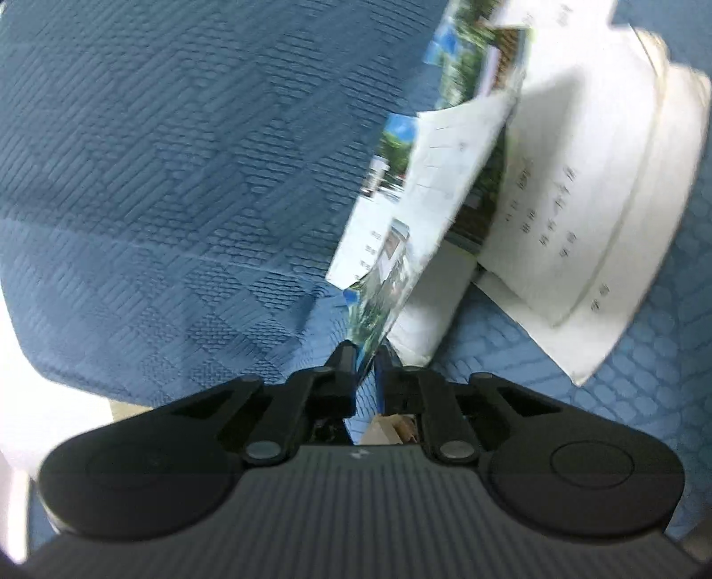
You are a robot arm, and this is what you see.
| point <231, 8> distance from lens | 19.5 cm |
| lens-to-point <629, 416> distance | 10.6 cm |
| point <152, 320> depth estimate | 36.4 cm |
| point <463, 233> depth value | 21.2 cm |
